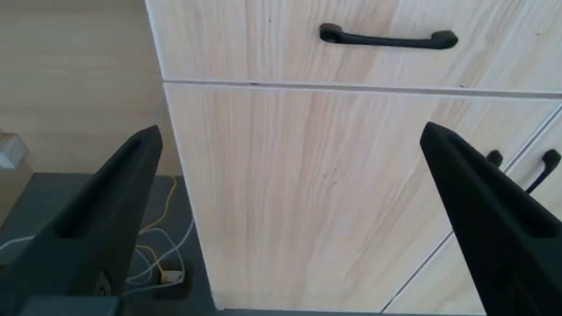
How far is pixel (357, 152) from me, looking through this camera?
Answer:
34.9cm.
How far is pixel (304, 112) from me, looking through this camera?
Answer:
30.5cm.
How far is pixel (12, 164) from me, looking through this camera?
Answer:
104.7cm.
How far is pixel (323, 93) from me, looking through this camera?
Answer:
28.9cm.
